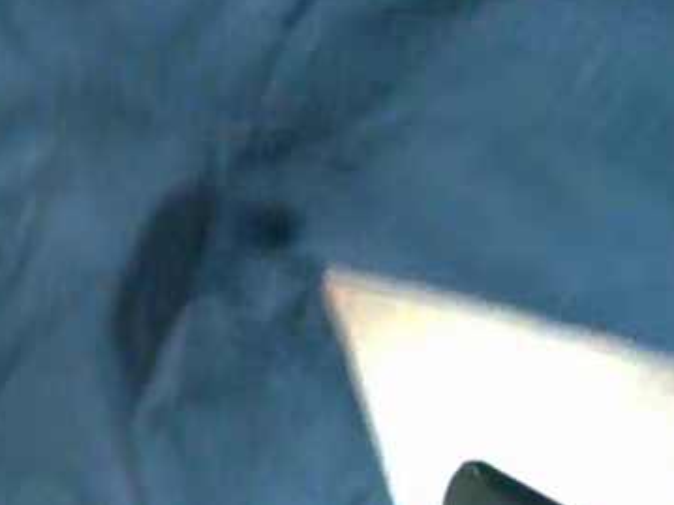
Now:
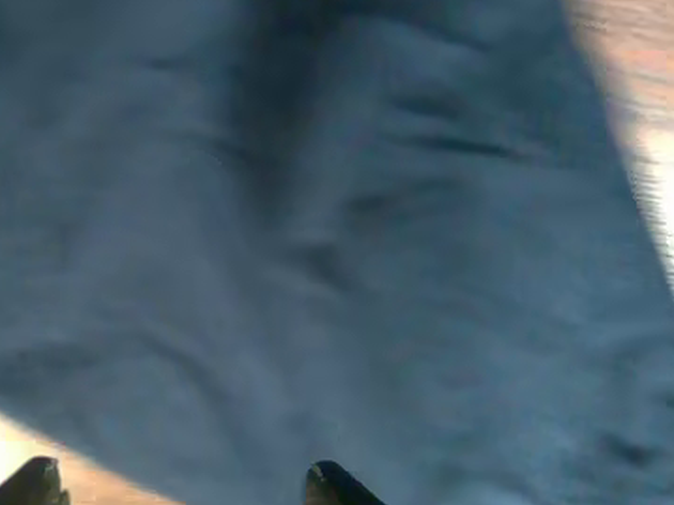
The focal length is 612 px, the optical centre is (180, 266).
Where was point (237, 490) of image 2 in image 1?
out of view
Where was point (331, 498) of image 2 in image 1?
on the gripper
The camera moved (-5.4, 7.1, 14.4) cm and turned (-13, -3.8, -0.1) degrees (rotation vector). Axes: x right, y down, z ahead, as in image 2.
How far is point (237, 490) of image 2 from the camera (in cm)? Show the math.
Match in image 1: out of view, so can't triangulate
Depth: about 25.0 cm
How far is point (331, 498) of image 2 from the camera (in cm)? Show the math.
Match in image 1: it moves with the camera, so can't triangulate
Depth: about 8.1 cm
